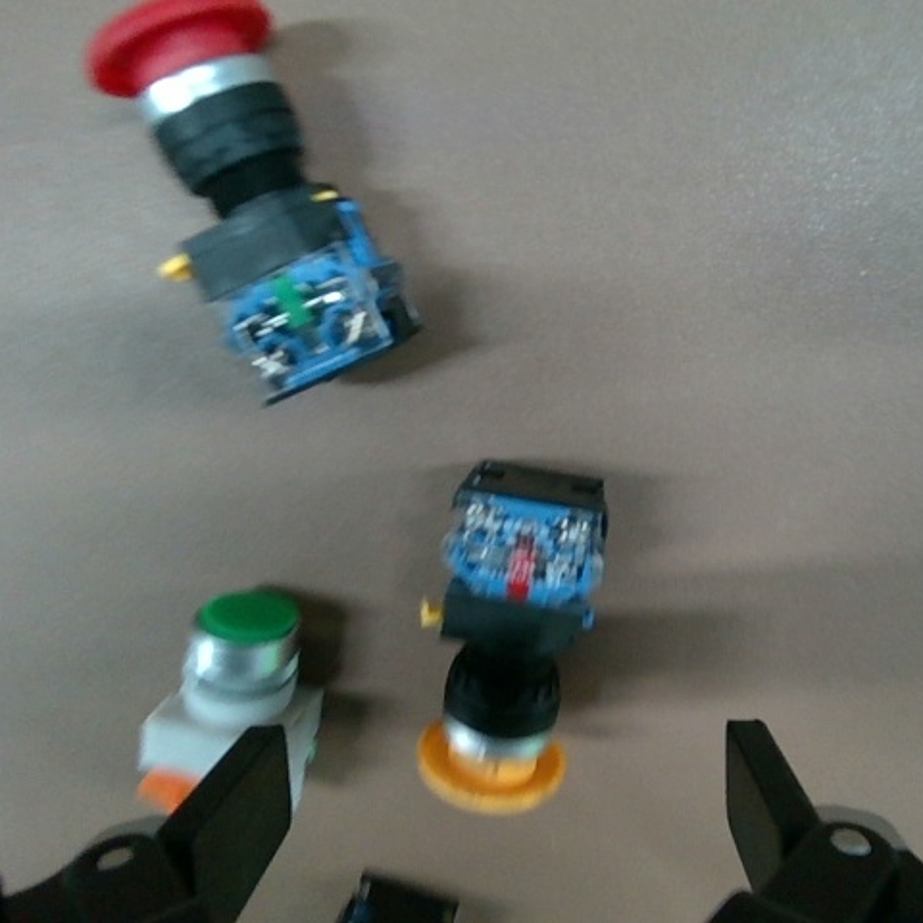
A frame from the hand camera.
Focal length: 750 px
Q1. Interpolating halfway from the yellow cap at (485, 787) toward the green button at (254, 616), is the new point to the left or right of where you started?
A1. left

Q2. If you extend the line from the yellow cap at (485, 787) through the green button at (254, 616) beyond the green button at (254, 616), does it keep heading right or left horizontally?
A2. left

